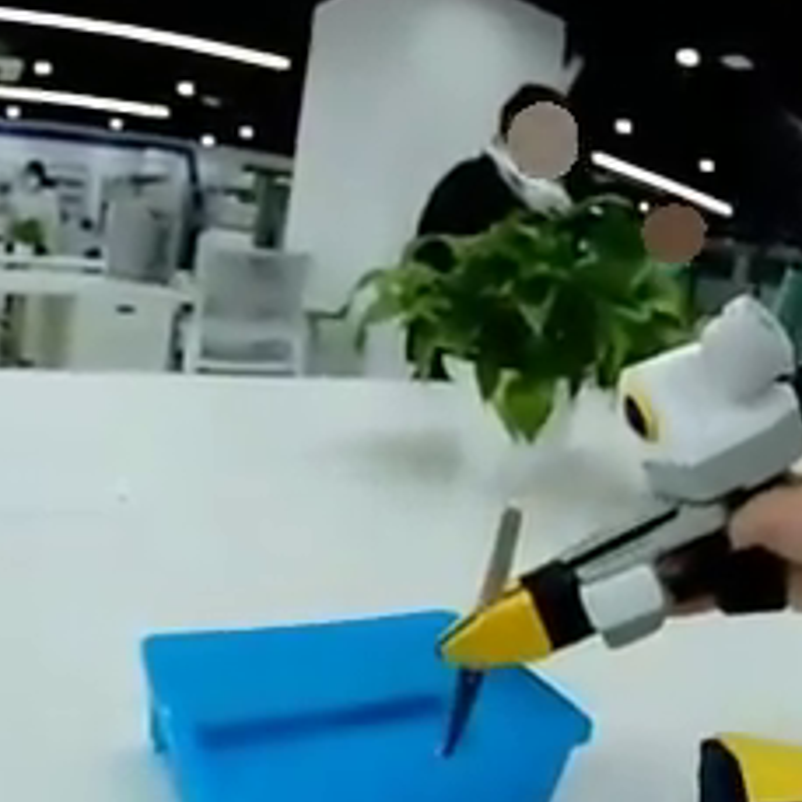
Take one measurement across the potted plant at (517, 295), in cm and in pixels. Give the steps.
Actual size ≈ 20.0 cm
Edges: (478, 237), (582, 391)
Size in pixels = √((582 - 478)² + (391 - 237)²) = 186 px
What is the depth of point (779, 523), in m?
0.250
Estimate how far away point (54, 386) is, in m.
1.015
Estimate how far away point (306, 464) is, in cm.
81.0
